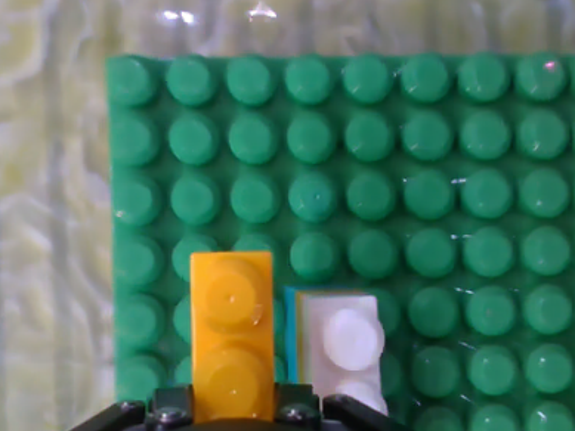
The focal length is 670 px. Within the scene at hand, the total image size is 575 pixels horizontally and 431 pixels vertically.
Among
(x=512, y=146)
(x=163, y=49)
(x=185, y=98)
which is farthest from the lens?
(x=163, y=49)

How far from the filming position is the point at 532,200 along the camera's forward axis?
0.371 metres

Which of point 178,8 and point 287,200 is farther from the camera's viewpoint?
point 178,8

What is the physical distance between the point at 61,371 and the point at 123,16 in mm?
221

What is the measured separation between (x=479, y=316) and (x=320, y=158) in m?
0.121

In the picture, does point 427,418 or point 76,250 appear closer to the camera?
point 427,418

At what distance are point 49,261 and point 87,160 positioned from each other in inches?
2.61

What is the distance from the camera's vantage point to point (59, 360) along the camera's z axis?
0.399 metres

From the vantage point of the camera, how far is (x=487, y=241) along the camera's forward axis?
36.7 cm

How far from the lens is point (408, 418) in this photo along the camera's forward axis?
36.9 centimetres

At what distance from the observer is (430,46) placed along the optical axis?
430 mm

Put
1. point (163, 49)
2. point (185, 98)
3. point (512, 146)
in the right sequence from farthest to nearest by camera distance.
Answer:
point (163, 49)
point (512, 146)
point (185, 98)

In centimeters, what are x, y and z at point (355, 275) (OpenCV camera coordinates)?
(3.7, 3.2, 36.3)

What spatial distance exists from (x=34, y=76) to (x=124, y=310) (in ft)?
0.526

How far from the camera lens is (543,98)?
0.372 meters

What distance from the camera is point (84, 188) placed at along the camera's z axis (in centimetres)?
40.2

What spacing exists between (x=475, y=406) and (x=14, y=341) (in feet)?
0.883

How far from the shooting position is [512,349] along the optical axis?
0.375 metres

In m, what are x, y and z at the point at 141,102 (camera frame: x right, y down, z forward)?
(-0.077, -0.060, 0.348)

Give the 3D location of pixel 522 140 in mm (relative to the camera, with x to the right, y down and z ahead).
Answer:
(127, -40, 371)

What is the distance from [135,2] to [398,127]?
0.180 meters

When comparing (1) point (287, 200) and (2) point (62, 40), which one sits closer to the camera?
(1) point (287, 200)

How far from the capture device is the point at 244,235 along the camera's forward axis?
0.355m
